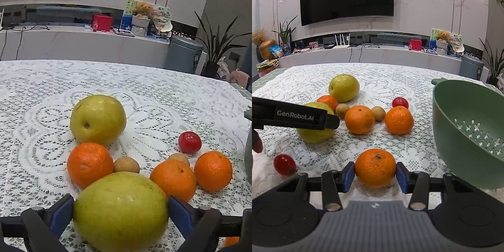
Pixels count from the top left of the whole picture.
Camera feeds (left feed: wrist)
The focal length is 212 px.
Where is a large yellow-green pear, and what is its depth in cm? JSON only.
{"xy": [121, 212], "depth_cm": 12.0}
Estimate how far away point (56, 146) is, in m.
0.234
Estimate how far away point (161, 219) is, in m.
0.128
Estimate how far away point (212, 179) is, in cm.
20.8
